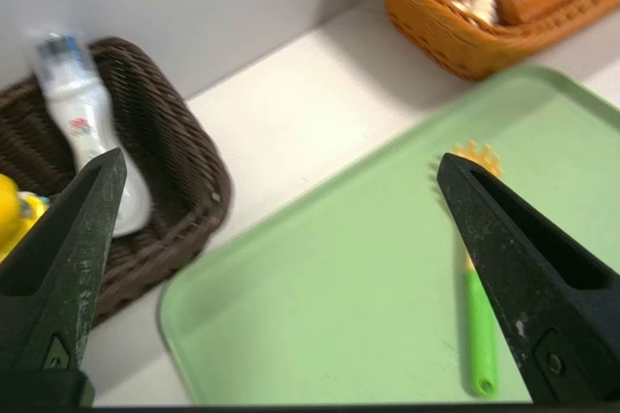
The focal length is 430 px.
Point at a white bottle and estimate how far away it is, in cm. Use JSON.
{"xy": [82, 115], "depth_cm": 30.1}
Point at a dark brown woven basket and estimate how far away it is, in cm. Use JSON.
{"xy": [186, 155], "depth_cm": 29.0}
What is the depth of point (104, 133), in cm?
31.0
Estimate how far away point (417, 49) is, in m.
0.413
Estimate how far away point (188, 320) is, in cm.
31.7
